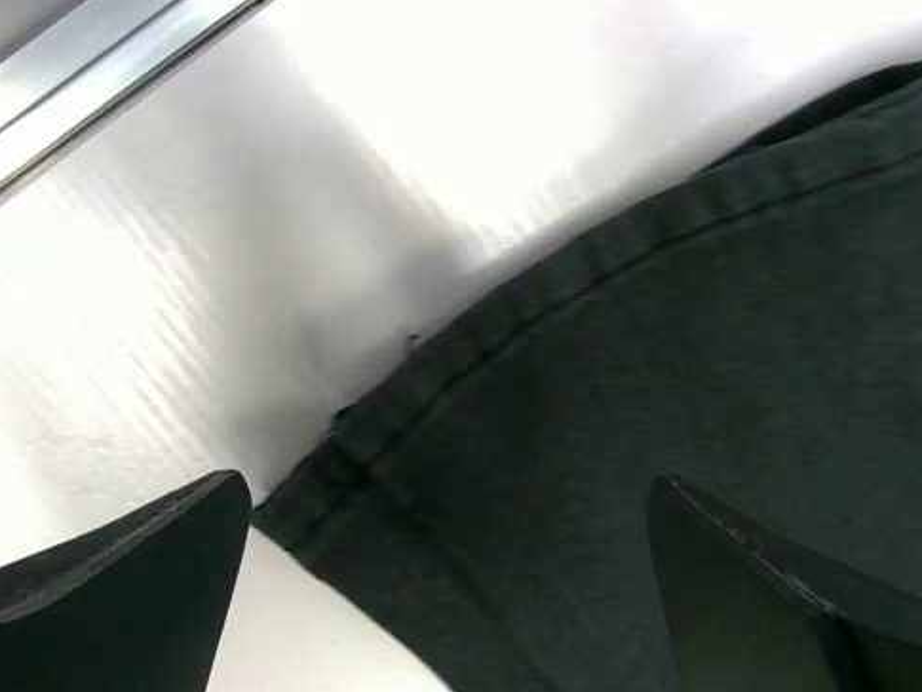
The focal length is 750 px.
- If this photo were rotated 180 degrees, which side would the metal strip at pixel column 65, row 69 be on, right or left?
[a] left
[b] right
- [b]
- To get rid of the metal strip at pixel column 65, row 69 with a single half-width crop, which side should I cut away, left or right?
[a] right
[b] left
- [b]
